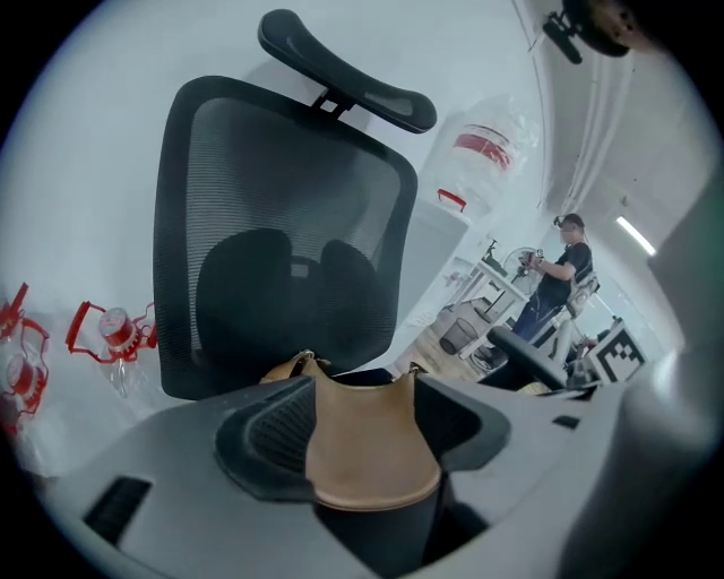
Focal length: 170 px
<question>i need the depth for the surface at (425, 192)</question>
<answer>Around 529 millimeters.</answer>
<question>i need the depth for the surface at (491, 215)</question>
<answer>Around 537 millimeters.</answer>
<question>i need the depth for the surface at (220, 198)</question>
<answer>Around 175 millimeters.</answer>
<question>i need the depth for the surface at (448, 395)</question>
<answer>Around 63 millimeters.</answer>
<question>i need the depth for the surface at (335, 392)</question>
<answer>Around 283 millimeters.</answer>
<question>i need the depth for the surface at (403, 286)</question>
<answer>Around 592 millimeters.</answer>
